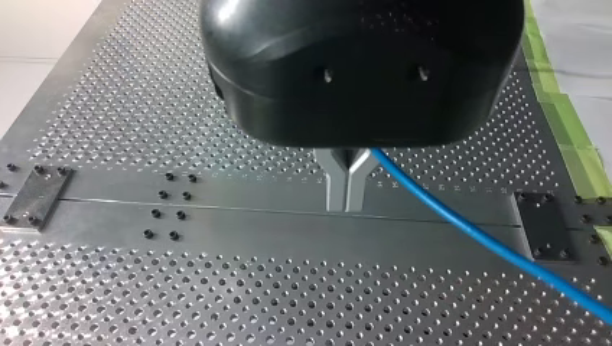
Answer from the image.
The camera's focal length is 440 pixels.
From the lens, the spot at pixel (286, 157) is about 0.607m away.
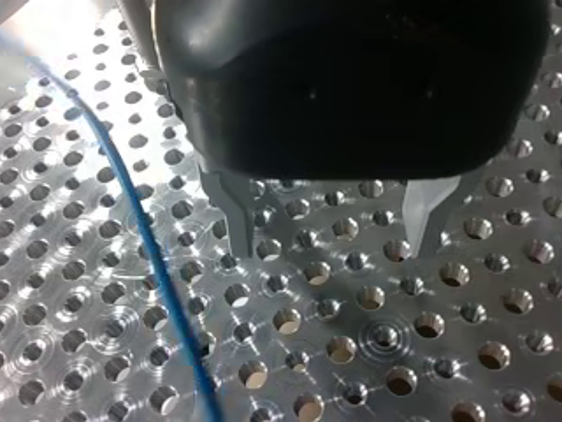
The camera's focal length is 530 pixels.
From the lens, the spot at pixel (74, 60) is about 0.272m away.
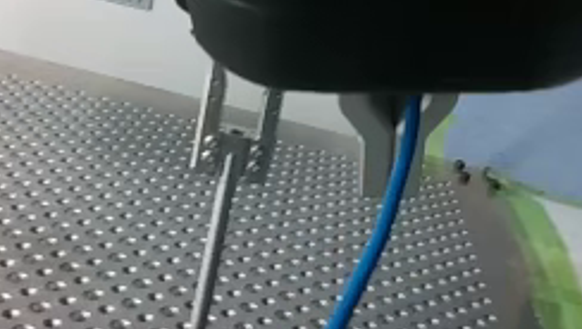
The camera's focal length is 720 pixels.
From the lens, the spot at pixel (139, 232) is about 0.460m away.
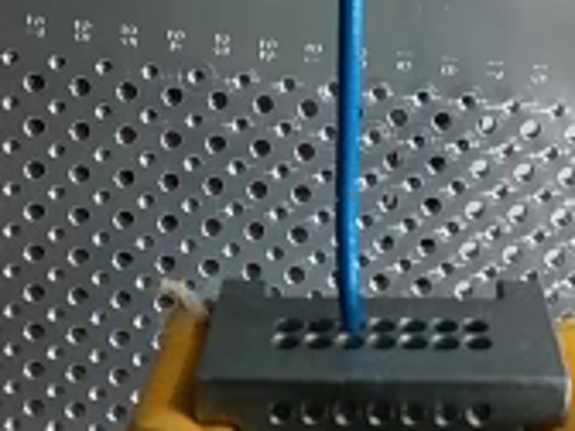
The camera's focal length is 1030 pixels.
From the lens, the spot at pixel (111, 268) is about 0.486m away.
